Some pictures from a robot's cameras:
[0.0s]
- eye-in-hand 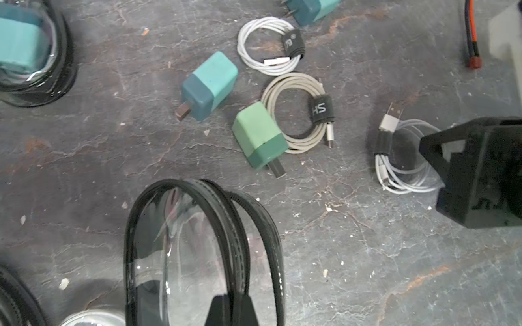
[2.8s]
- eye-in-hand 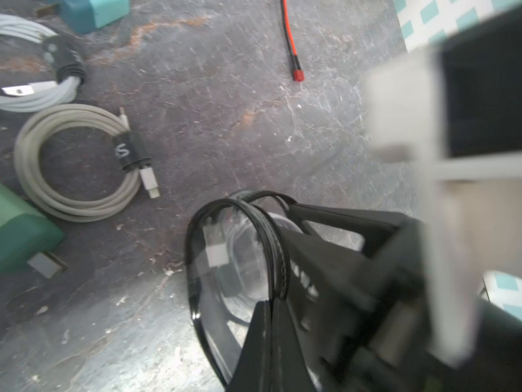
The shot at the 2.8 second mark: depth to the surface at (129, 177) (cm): 16.6
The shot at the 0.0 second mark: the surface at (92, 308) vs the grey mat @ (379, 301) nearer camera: surface at (92, 308)
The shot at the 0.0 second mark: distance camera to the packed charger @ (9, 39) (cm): 18.7
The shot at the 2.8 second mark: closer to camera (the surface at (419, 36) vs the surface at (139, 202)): surface at (139, 202)
